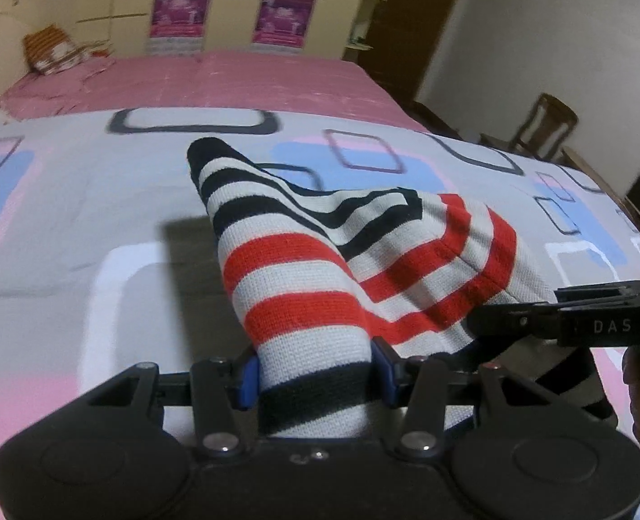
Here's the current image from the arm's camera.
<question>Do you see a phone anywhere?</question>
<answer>nope</answer>
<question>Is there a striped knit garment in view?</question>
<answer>yep</answer>
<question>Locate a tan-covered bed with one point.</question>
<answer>I don't see a tan-covered bed.</answer>
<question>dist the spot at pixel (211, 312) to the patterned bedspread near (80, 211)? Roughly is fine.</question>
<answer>They're about 18cm apart.</answer>
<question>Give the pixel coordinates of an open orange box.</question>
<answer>There isn't an open orange box in this view.</answer>
